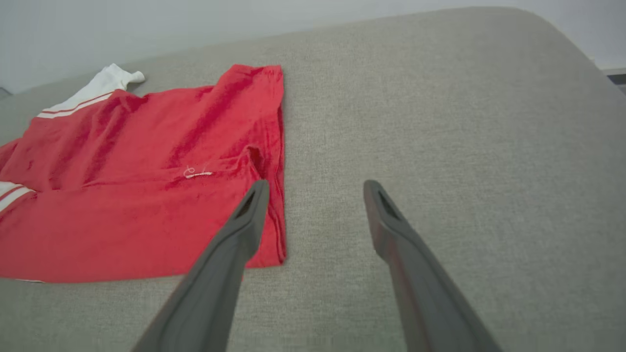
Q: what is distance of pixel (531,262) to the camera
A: 163 millimetres
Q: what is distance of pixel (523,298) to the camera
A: 154 millimetres
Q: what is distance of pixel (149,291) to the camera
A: 193 millimetres
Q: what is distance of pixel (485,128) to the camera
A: 221 millimetres
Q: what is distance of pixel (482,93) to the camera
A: 242 millimetres
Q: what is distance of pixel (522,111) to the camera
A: 226 millimetres
